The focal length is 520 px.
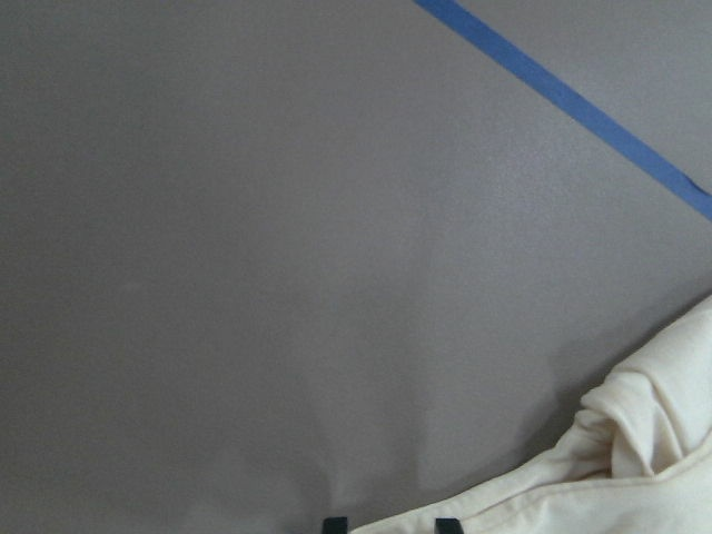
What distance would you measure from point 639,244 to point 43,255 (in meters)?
0.205

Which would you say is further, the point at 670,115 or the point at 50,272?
the point at 670,115

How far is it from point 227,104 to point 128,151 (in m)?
0.034

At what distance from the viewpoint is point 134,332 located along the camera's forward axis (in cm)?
15.4

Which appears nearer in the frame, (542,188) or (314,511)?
(314,511)

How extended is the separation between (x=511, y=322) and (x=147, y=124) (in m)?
0.138

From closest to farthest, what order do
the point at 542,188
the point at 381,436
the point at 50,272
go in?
1. the point at 50,272
2. the point at 381,436
3. the point at 542,188

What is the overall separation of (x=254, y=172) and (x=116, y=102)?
0.150ft

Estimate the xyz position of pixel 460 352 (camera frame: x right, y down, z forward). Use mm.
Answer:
(36, 28, 179)

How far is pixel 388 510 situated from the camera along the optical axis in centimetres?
16.9

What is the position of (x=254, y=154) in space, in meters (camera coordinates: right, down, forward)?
(-0.033, -0.037, 0.166)

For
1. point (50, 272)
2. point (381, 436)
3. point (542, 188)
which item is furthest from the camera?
point (542, 188)

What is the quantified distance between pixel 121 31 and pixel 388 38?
87 mm

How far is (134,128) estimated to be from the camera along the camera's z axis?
158mm

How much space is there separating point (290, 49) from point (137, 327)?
10.2 centimetres

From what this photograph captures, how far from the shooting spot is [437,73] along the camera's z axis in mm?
186

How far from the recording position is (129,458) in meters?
0.152

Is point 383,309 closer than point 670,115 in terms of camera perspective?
Yes

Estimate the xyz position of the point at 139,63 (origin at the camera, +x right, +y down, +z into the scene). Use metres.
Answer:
(-0.067, -0.064, 0.160)

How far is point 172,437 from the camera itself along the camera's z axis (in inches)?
6.12

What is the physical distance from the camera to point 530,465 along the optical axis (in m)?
0.182

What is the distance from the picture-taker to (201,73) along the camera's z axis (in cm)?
16.4

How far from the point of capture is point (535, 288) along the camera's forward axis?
0.615ft
